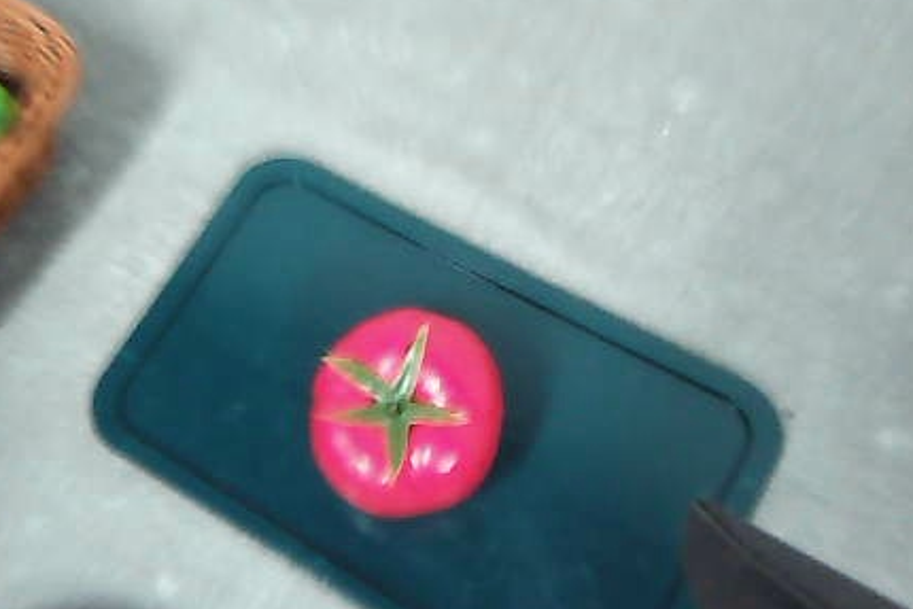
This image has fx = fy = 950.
- Say right or left: where is the dark tray @ (x=542, y=584) relative to the gripper jaws in the photo?
- Right.
- which way to slide the tomato @ (x=406, y=412) so it lines up with the gripper, left or right in the photo?
- Left.
- With respect to the picture, does the tomato @ (x=406, y=412) head down or up to reach the dark tray @ (x=542, y=584)?
- Down.
